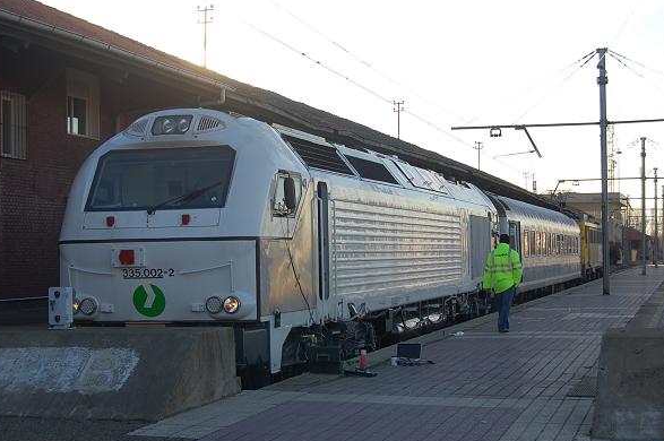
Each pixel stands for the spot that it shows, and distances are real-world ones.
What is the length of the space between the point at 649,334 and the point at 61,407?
17.0 ft

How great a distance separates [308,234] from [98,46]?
19.7ft

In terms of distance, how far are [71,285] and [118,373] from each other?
219cm

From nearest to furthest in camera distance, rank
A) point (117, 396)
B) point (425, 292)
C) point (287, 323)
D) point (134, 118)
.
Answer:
point (117, 396) → point (287, 323) → point (425, 292) → point (134, 118)

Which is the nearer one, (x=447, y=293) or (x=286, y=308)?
(x=286, y=308)

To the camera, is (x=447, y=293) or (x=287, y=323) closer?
(x=287, y=323)

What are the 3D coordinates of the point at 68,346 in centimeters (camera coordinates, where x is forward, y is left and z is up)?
(835, 252, -121)

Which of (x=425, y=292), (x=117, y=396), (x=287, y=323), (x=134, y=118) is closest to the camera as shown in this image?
(x=117, y=396)

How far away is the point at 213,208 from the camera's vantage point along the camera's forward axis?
943 cm

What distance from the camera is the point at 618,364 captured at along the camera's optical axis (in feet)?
22.3

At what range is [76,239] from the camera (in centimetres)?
980

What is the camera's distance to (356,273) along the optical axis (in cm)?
1196

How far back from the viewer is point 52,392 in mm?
8047

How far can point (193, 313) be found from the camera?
931 centimetres

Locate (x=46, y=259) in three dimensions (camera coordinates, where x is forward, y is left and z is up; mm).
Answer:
(16475, 5376, -737)

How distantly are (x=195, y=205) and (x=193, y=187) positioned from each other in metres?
0.28

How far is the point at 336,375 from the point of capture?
10.0m

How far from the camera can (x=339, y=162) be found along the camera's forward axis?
12145 millimetres

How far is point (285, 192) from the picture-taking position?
982 cm

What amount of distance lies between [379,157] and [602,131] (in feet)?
43.1

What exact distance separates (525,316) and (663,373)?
463 inches

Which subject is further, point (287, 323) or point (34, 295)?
point (34, 295)

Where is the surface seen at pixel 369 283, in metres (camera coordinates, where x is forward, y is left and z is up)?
(12.41, -0.53, -0.90)
